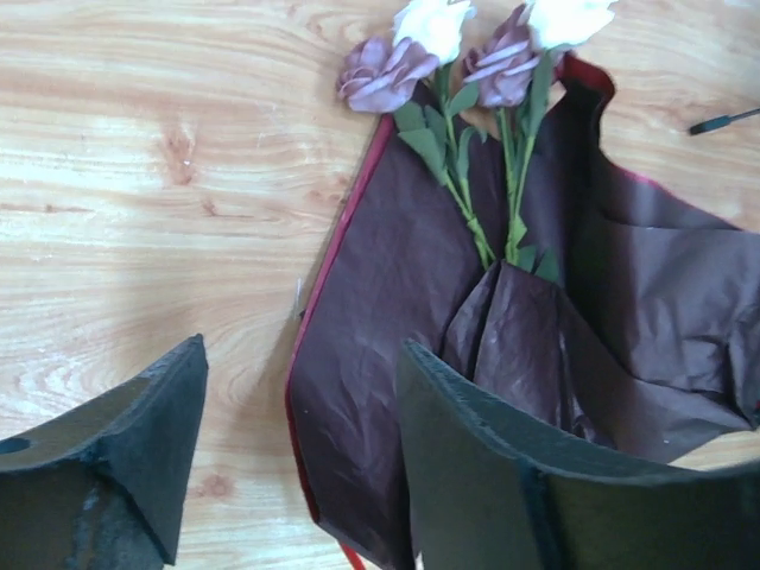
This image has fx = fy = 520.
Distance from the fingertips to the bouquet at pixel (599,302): 20.6 cm.
